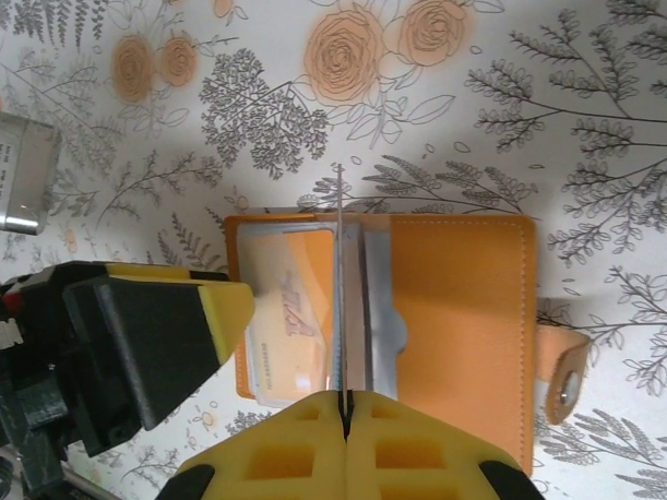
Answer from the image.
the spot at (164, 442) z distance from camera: 0.30 metres
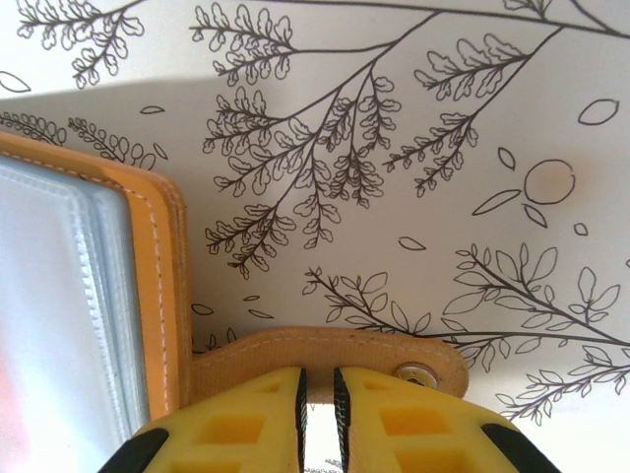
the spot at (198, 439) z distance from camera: 0.06 metres
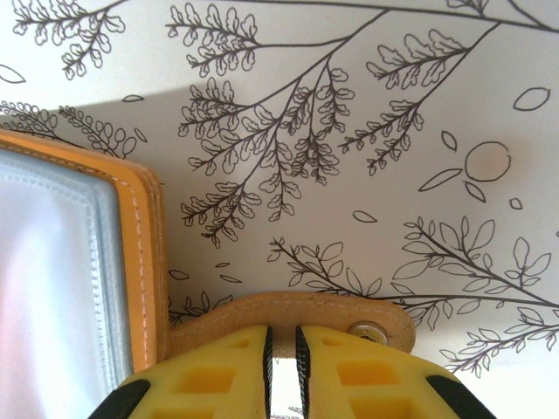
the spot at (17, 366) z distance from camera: 0.10 metres
